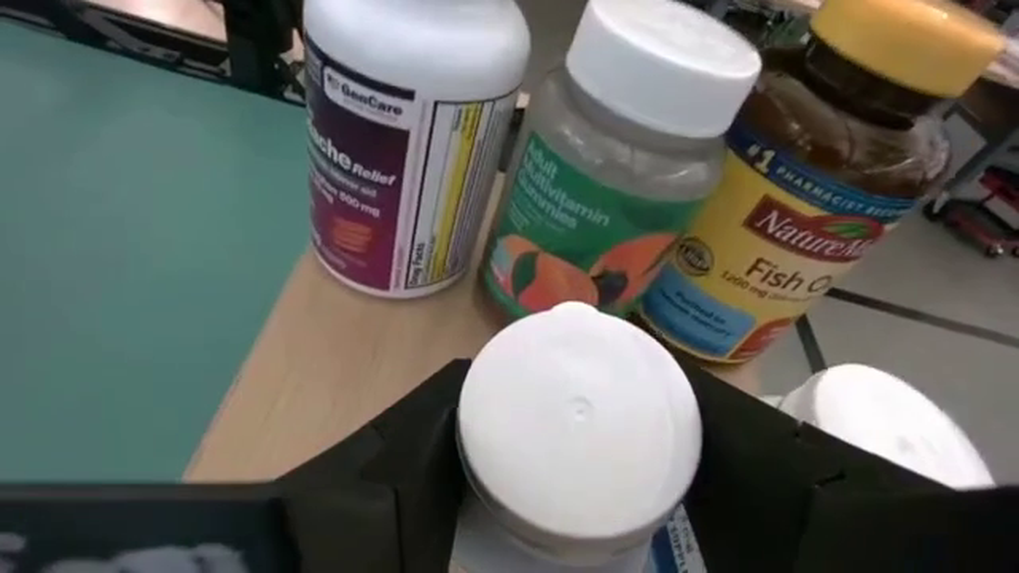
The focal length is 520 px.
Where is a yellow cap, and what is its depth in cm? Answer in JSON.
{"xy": [908, 43], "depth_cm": 12.9}
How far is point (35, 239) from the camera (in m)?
0.334
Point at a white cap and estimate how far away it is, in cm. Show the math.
Pixel: (666, 67)
Edge pixels: (580, 27), (742, 100)
Span in the image = √((742 − 580)² + (100 − 27)²) = 178 px
Physical span ≈ 4.6 cm
Depth = focal length × physical span / span in the image = 520 × 4.6 / 178 = 13.4 cm
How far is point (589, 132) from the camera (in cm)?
13.7
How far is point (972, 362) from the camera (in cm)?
172.0
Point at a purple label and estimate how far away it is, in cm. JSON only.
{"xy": [405, 129], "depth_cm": 13.9}
